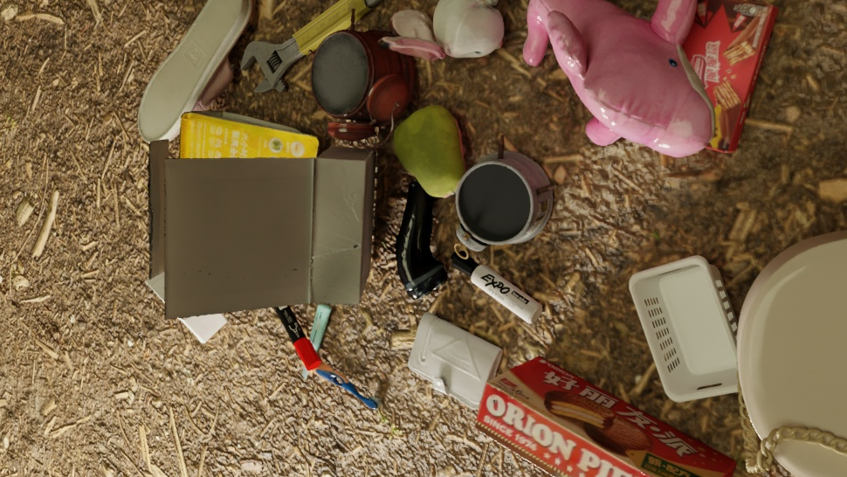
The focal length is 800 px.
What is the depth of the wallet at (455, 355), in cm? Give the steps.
Opposite edges: (415, 334), (495, 375)
True span parallel to the image plane: about 10.7 cm
Span in pixels = sqrt((495 - 415)^2 + (375 - 334)^2) = 90 px
Distance = focal length * true span / span in pixels = 800 * 10.7 / 90 = 95.1 cm
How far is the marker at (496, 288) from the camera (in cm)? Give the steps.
Opposite edges: (452, 254), (538, 317)
True span parallel to the image plane: about 12.1 cm
Span in pixels = sqrt((538 - 452)^2 + (317 - 254)^2) = 107 px
Distance = focal length * true span / span in pixels = 800 * 12.1 / 107 = 90.5 cm
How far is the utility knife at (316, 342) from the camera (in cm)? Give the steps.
Opposite edges: (325, 304), (303, 378)
True span parallel to the image plane: about 10.9 cm
Span in pixels = sqrt((325 - 303)^2 + (378 - 304)^2) = 77 px
Distance = focal length * true span / span in pixels = 800 * 10.9 / 77 = 113.2 cm
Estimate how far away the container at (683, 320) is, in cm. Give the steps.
Opposite edges: (669, 263), (713, 397)
True span parallel to the image plane: about 13.4 cm
Span in pixels = sqrt((713 - 669)^2 + (397 - 263)^2) = 141 px
Distance = focal length * true span / span in pixels = 800 * 13.4 / 141 = 76.0 cm
